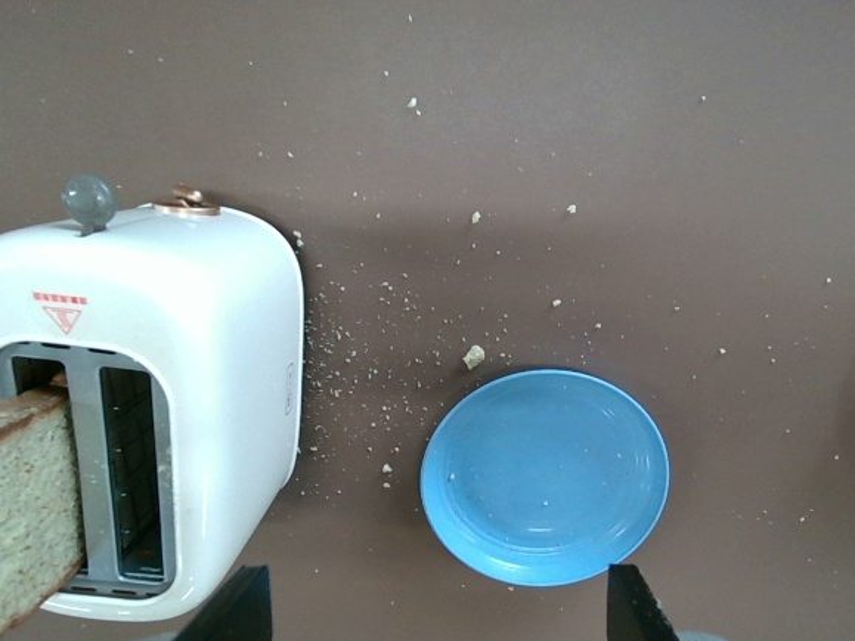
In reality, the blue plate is 198 millimetres wide.
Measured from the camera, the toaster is 268 millimetres away.
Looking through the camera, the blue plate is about 474 millimetres away.
